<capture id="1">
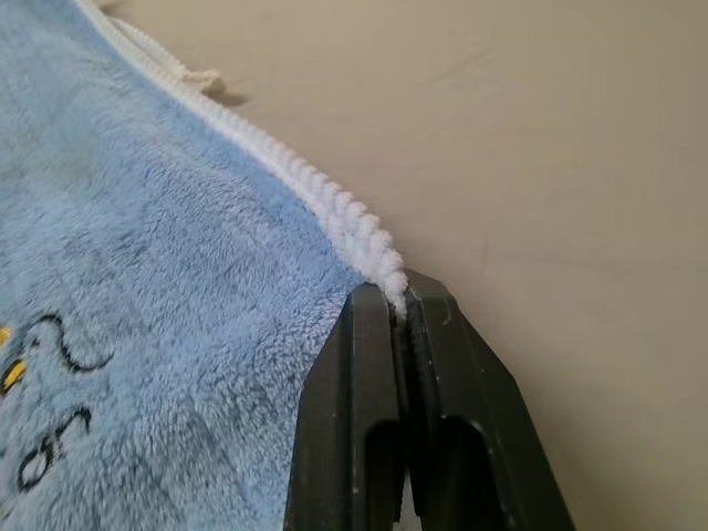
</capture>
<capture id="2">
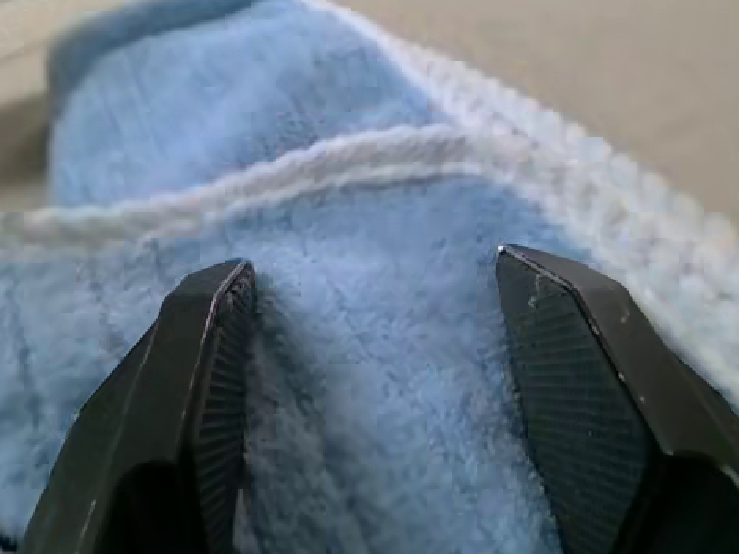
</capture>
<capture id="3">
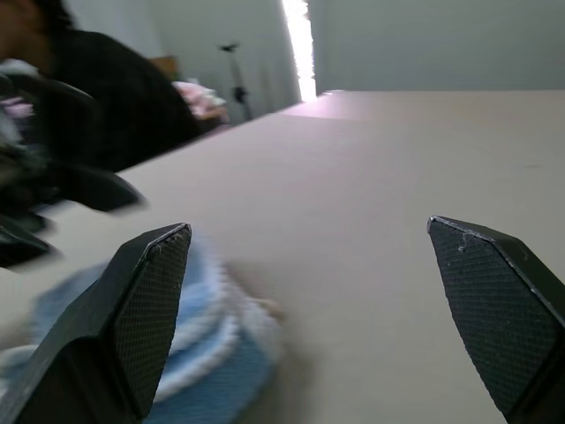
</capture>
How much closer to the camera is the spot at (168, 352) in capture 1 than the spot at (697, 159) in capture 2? 2.1cm
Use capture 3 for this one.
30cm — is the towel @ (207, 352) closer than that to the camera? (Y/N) Y
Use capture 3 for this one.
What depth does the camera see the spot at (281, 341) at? ~20.7cm
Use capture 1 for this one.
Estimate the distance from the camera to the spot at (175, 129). ~14.1cm
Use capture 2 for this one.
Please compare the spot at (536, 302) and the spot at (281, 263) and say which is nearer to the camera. the spot at (536, 302)
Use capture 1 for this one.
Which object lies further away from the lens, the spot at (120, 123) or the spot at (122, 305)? the spot at (120, 123)
